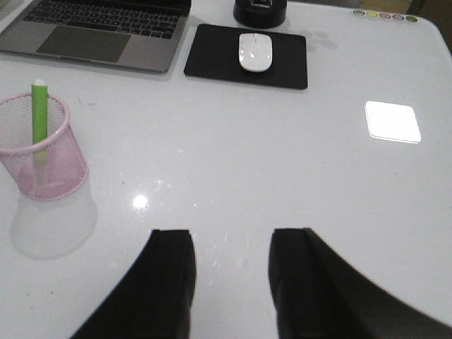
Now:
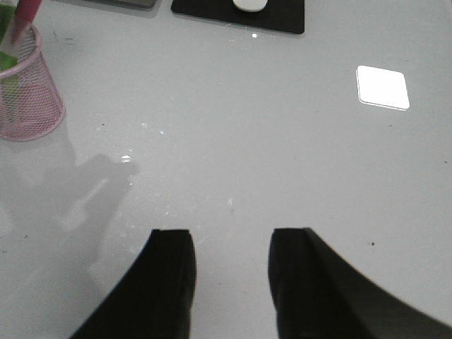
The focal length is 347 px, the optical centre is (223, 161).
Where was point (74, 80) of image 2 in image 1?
[97, 141]
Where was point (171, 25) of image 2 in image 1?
[185, 87]
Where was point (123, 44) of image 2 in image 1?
[141, 106]
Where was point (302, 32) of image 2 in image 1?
[306, 87]
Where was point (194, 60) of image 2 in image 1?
[206, 118]
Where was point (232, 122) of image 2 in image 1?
[242, 175]
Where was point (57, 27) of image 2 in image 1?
[82, 94]
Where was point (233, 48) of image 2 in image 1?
[241, 105]
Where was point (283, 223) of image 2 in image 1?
hidden
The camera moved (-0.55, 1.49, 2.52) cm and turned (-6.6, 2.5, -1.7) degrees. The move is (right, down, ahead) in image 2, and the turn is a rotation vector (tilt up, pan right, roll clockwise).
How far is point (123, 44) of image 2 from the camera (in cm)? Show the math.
Match in image 1: (141, 106)
Lens distortion: small
With the camera's turn undone = (141, 106) rotated by (6.6, -2.5, 1.7) degrees = (125, 60)
Disparity in y = 60 − 44 = 16 px
Pixels from centre = 60 − 161 = -101 px
Depth = (focal length × move down − pixels from centre × move ahead) ÷ disparity = (347 × 1.49 − (-101) × 2.52) ÷ 16 = (517.03 − (-254.52)) ÷ 16 = 771.55 ÷ 16 = 48.2 cm
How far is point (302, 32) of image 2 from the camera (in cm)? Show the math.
Match in image 1: (306, 87)
Lens distortion: small
With the camera's turn undone = (306, 87) rotated by (6.6, -2.5, 1.7) degrees = (295, 47)
Disparity in y = 47 − 32 = 15 px
Pixels from centre = 47 − 161 = -114 px
Depth = (focal length × move down − pixels from centre × move ahead) ÷ disparity = (347 × 1.49 − (-114) × 2.52) ÷ 15 = (517.03 − (-287.28)) ÷ 15 = 804.31 ÷ 15 = 53.6 cm
